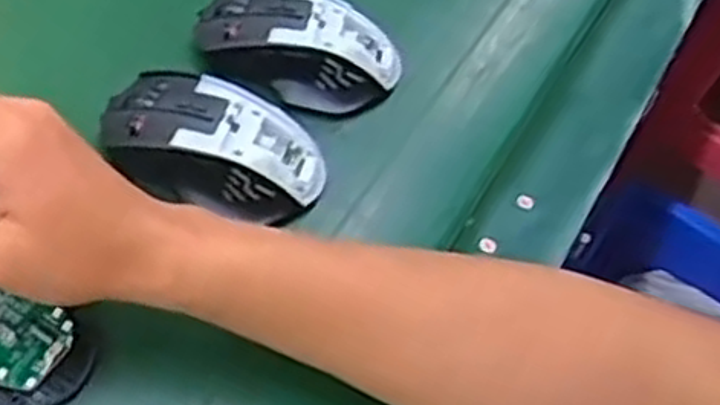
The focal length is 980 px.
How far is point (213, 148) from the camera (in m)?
0.488
